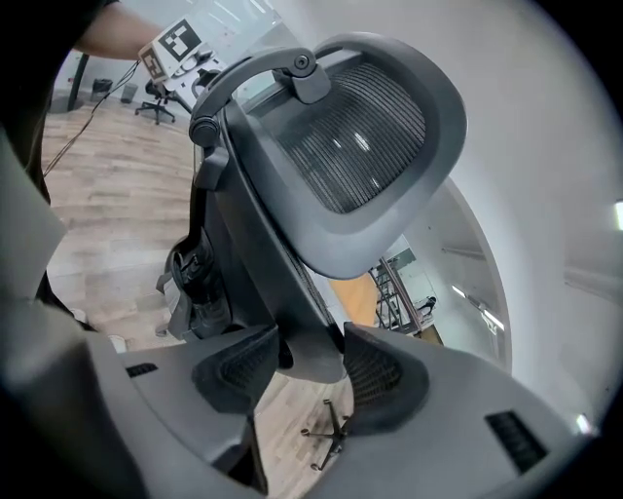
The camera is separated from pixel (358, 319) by 89.2 cm.
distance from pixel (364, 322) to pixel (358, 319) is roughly 8.7 cm
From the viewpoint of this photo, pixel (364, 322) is 93.4 cm away.
